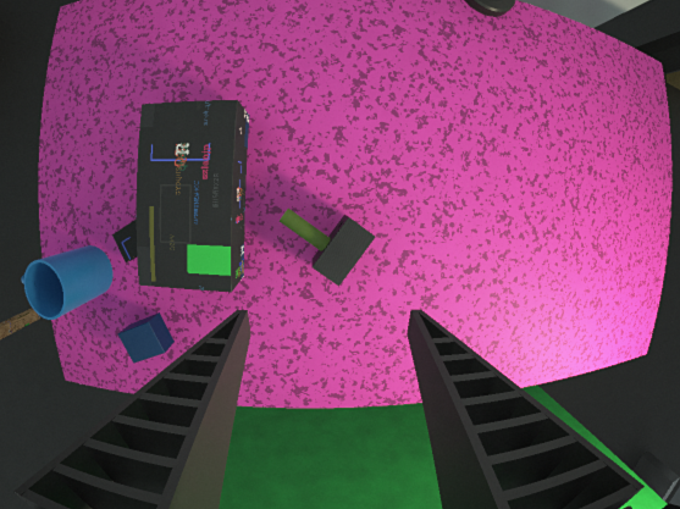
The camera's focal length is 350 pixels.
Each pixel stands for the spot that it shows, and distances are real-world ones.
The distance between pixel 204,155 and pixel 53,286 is 26.9 cm.
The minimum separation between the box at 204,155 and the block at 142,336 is 5.8 cm.
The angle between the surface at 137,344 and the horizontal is 0°.
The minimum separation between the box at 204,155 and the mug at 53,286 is 8.0 cm.
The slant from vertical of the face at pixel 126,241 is 90°.
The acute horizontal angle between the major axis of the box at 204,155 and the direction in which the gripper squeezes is 87°.
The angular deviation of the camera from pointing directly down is 11°.
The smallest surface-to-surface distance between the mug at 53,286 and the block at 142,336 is 5.6 cm.
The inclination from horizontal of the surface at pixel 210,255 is 0°.
